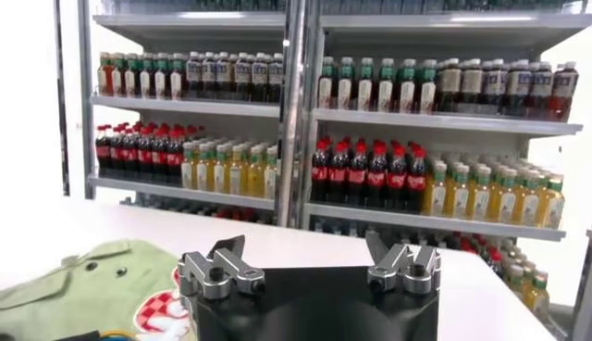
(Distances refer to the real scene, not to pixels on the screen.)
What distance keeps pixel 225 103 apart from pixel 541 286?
4.273ft

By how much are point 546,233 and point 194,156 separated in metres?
1.311

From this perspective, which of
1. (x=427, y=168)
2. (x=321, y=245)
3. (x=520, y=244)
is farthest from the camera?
(x=520, y=244)

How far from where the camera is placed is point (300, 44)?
100.7 centimetres

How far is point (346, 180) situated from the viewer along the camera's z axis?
3.823ft

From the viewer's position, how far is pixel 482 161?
46.68 inches

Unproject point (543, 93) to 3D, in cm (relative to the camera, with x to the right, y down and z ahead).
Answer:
(80.7, -26.8, 100.7)

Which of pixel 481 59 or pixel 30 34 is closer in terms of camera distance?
pixel 481 59

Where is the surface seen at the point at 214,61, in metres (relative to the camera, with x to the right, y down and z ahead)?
(-0.343, -0.451, 1.227)

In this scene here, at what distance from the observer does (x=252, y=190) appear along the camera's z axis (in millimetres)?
1226

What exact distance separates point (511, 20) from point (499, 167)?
48.7 cm

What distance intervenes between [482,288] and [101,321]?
542mm

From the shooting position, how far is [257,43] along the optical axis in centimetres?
141.6

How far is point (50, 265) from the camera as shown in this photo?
0.486 metres

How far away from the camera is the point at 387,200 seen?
1.131 metres

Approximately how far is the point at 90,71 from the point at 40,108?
0.516 meters

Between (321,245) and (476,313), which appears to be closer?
(476,313)

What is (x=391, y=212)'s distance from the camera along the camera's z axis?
1107mm

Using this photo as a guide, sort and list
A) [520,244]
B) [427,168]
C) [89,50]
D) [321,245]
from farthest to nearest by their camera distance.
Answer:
[89,50]
[520,244]
[427,168]
[321,245]

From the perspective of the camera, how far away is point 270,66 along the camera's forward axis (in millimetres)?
1187

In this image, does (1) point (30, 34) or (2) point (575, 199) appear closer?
(2) point (575, 199)

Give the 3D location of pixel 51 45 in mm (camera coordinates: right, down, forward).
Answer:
(-1672, -863, 2050)

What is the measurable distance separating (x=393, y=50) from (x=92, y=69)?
191.7 cm
